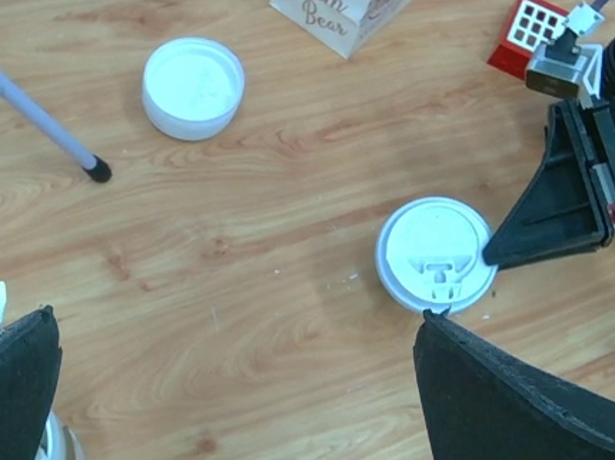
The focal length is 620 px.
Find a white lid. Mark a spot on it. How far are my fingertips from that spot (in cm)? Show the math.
Where the fingertips would meet: pixel (236, 322), depth ≈ 14.9 cm
White lid: pixel (435, 273), depth ≈ 46.0 cm
Forward = object depth − fingertip depth = 46.0 − 14.9 = 31.1 cm
Right of the fingertips ≈ 14.5 cm
Down from the fingertips ≈ 0.0 cm
Straight-line distance = √(forward² + right² + down²) = √(31.1² + 14.5² + 0.0²) = 34.3 cm
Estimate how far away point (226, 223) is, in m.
0.57
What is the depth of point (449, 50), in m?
0.69
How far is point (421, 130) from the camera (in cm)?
63.9
